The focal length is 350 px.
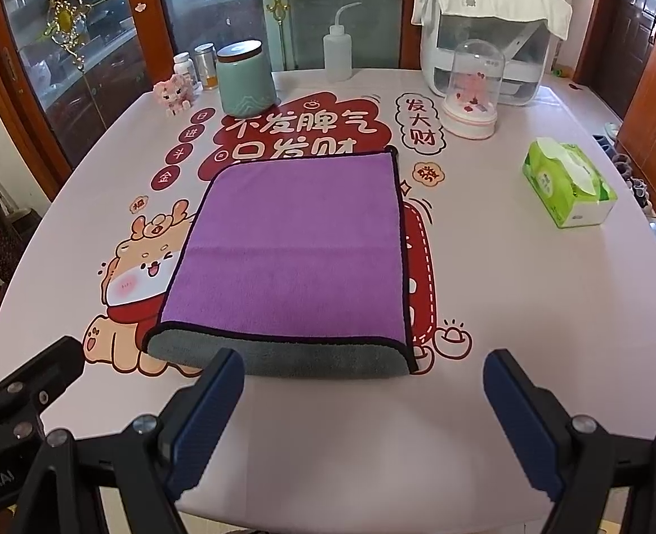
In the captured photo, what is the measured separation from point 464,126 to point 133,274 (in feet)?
1.89

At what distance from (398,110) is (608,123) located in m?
2.45

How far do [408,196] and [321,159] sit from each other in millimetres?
153

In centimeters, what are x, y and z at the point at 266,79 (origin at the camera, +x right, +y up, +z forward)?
(-12.8, 36.0, 59.0)

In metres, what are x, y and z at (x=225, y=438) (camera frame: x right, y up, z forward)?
(-0.106, -0.171, 0.304)

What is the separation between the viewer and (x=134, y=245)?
1.511ft

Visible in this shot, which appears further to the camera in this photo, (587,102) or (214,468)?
(587,102)

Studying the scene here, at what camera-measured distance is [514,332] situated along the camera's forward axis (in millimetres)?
338

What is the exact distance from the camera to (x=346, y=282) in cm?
39.3

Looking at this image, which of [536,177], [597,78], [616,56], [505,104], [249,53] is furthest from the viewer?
[597,78]

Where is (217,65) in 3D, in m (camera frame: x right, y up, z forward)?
(-0.220, 0.377, 0.552)

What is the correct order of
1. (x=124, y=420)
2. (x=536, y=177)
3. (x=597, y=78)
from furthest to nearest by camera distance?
(x=597, y=78) > (x=536, y=177) > (x=124, y=420)

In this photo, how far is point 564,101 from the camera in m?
2.06

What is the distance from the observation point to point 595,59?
6.642 feet

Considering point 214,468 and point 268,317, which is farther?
point 268,317

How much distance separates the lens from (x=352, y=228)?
1.431 ft

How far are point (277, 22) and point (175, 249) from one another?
2.040 feet

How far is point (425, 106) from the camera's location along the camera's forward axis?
2.020 feet

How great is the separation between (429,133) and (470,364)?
0.41m

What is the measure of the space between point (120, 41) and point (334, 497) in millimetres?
2229

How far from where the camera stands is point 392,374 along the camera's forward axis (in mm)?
319

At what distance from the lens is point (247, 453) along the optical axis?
0.966ft

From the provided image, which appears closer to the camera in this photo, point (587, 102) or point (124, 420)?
point (124, 420)
